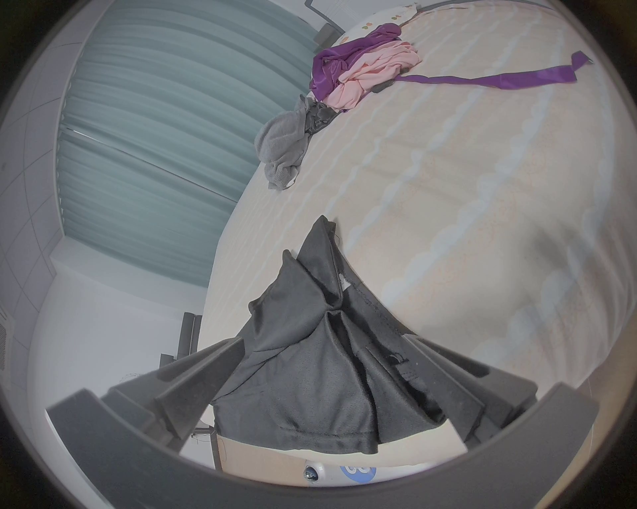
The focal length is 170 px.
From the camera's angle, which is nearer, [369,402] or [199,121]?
[369,402]

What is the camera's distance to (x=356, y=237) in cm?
18.3

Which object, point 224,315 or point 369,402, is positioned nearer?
point 369,402

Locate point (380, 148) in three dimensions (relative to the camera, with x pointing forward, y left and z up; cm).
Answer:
(19.6, -8.2, 13.9)

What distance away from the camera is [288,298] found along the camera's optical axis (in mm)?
222

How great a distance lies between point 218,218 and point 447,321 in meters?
2.023

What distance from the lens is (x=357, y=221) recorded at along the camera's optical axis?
188mm

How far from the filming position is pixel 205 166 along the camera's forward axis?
129.7 cm

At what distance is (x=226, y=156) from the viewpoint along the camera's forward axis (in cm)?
129.4

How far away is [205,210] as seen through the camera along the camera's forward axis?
1588 mm

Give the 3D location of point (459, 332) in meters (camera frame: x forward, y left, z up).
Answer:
(0.083, -0.089, -0.049)

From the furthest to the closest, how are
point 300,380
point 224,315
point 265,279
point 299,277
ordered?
point 224,315, point 265,279, point 299,277, point 300,380

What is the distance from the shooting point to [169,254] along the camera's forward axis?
1786mm

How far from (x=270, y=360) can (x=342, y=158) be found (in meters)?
0.331

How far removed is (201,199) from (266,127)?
5.009 feet

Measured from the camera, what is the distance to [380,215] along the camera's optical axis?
16.6cm

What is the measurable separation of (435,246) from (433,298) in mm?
38

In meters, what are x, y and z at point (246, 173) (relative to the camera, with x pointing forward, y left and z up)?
(1.453, 0.671, 0.761)

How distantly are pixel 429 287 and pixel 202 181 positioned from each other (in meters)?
1.879

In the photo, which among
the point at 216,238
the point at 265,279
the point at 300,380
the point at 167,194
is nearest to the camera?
the point at 300,380

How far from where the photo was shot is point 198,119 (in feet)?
3.292

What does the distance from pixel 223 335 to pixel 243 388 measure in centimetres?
25.3

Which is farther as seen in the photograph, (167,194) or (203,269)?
(203,269)
